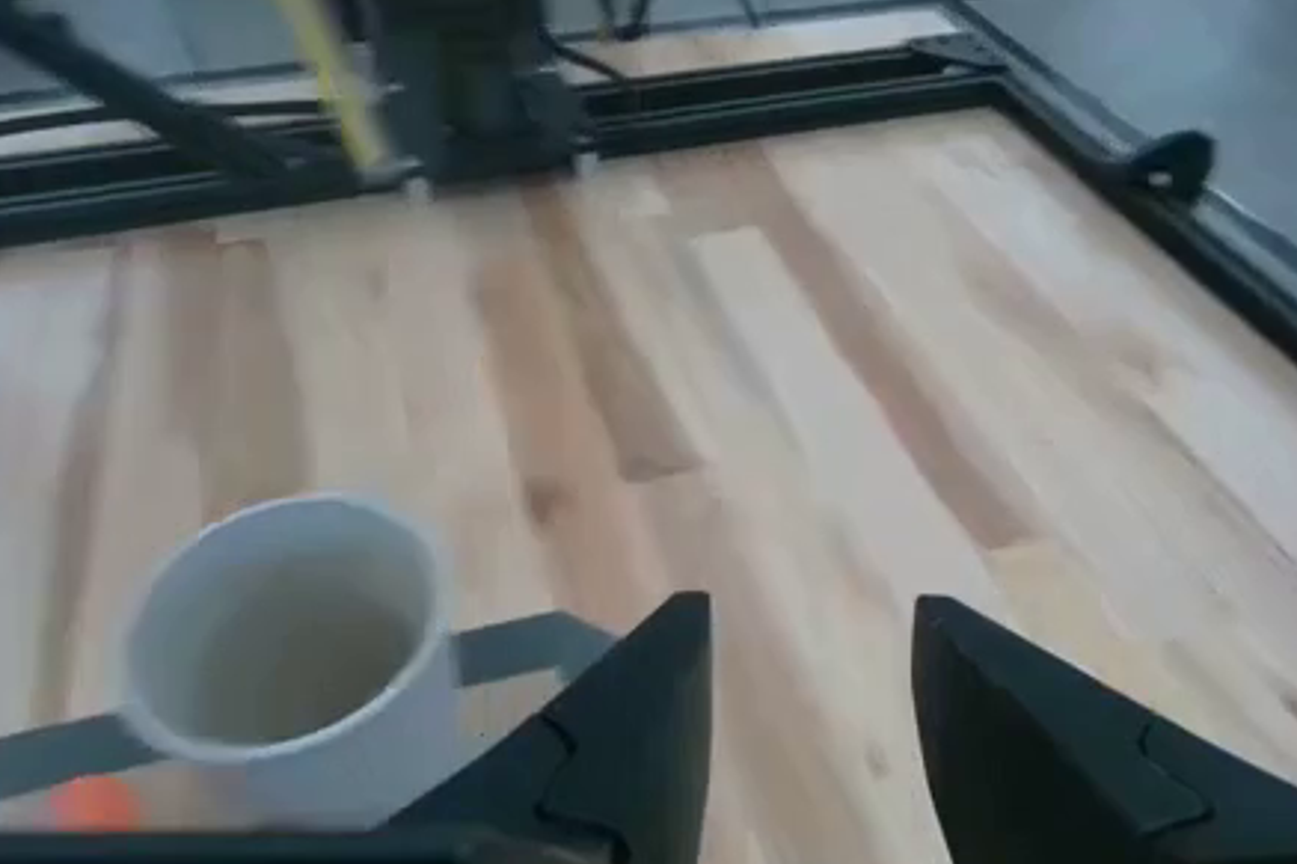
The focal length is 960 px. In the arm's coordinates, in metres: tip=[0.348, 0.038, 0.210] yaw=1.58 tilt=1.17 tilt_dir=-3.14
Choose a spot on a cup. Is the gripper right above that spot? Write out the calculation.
Cup: at (280, 651)
Going straight down, the gripper lands: below the image
Error right in the image ≈ -0.143 m
Error up in the image ≈ 0.105 m
Image right, in the arm's axes = (cos(yaw), sin(yaw)) = (cos(1.58), sin(1.58)) = (-0.009, 1.000)
Image up, in the arm's axes = (-sin(yaw), cos(yaw)) = (-1.000, -0.009)
Move = error right × image right + error up × image up = -0.143 × (-0.009, 1.000) + 0.105 × (-1.000, -0.009) = (-0.104, -0.144) m
Goal = tip + move = (0.348, 0.038) + (-0.104, -0.144) = (0.244, -0.106) m
Distance to move = √((-0.104)² + (-0.144)²) = 0.178 m
Lined up (within 0.02 m)? 0.178 ≥ 0.02, so no
